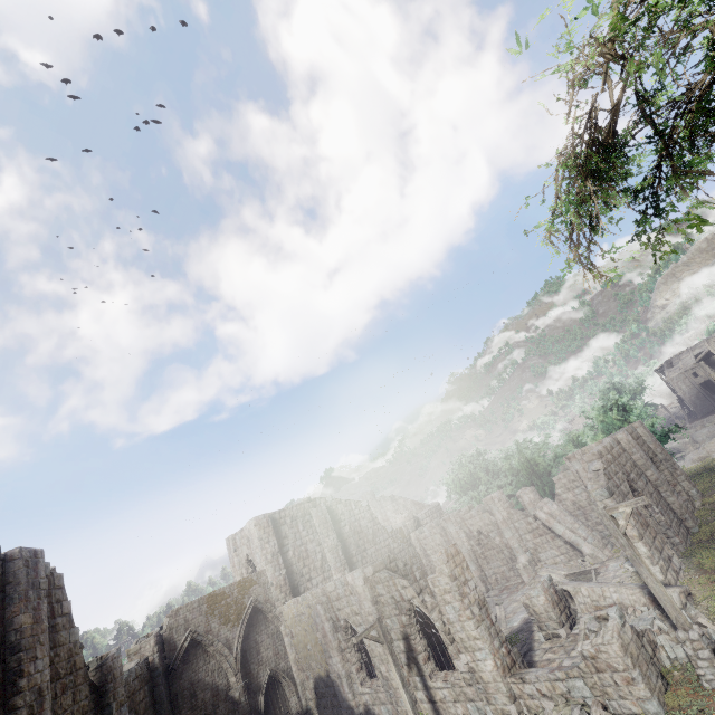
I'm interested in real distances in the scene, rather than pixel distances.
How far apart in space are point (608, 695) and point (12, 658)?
57.5 ft

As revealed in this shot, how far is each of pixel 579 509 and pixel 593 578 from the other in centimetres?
926

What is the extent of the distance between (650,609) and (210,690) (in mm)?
21711

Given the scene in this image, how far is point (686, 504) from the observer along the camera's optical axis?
71.2 ft

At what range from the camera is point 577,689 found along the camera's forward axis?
37.0 feet

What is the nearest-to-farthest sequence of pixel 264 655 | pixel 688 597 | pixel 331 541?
pixel 688 597, pixel 264 655, pixel 331 541

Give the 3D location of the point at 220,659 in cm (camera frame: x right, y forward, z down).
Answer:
(-784, 2048, 1732)

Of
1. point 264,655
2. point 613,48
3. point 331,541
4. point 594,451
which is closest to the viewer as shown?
point 613,48

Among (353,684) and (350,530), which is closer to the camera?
(353,684)

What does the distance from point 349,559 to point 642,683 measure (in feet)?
72.6

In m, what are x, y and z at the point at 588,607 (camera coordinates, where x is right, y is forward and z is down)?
(10.18, 15.77, 11.02)

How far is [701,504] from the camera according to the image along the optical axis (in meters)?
22.4

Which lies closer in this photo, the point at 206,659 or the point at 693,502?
the point at 206,659

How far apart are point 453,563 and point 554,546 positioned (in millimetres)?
14926

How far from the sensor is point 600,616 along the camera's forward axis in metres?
11.5

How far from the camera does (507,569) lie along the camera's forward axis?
27.6m

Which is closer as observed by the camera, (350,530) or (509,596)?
(509,596)

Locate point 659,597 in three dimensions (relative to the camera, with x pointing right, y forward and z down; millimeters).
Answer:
(9041, 10695, 7169)

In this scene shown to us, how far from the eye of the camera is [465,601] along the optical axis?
13961mm

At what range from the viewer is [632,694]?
10.1 metres

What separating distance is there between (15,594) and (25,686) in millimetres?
2509

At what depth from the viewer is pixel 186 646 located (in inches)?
774

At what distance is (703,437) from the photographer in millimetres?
52625
